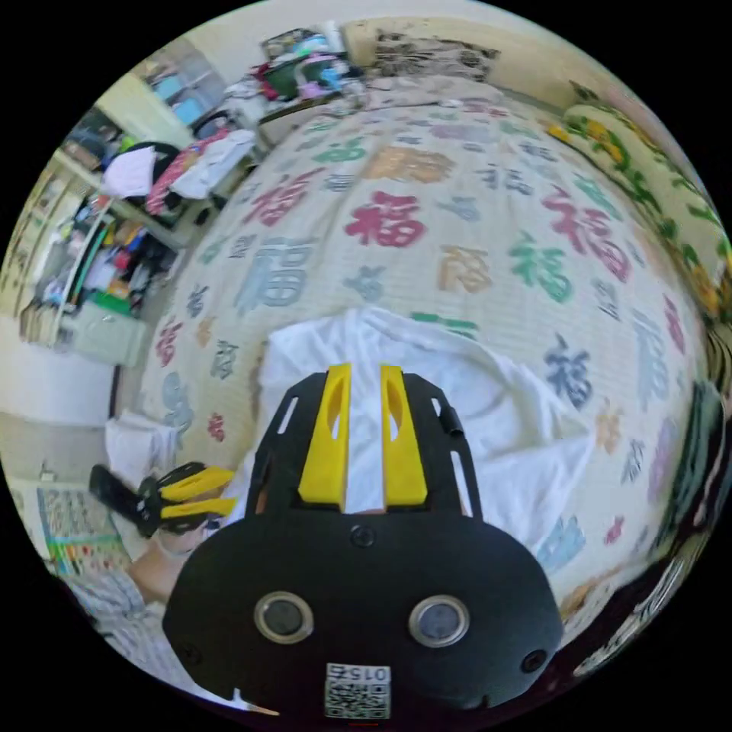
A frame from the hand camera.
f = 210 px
Query: the depth at point (450, 386)?
Result: approximately 7.9 inches
Query: the depth at point (488, 492)?
Result: approximately 6.7 inches
Query: the depth at point (336, 311)?
Result: approximately 9.6 inches
Query: the depth at point (500, 342)?
Result: approximately 7.6 inches
Query: the depth at point (233, 269)?
Result: approximately 12.2 inches
Query: the depth at point (503, 210)?
Result: approximately 8.5 inches
Query: If I'm looking through this camera, how far away is point (513, 247)?
Result: approximately 8.0 inches
Query: What's the length of the vector from point (450, 386) to point (500, 342)?
Result: approximately 2.8 inches
